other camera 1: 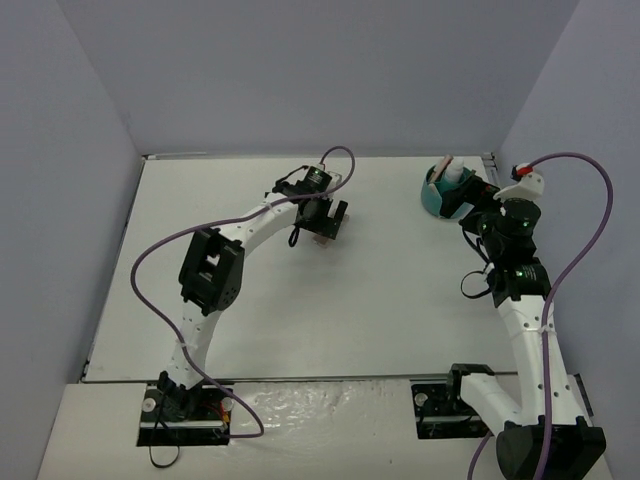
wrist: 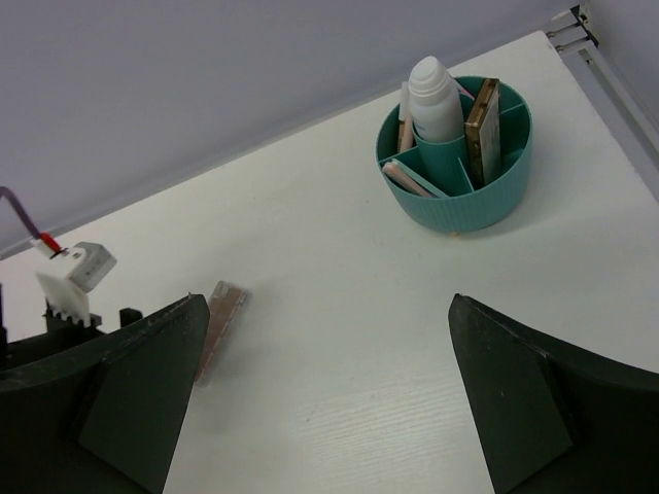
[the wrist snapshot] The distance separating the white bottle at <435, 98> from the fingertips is 25 centimeters.
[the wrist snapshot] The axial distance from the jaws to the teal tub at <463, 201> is 19 centimeters.
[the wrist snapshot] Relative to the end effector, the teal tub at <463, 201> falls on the right.
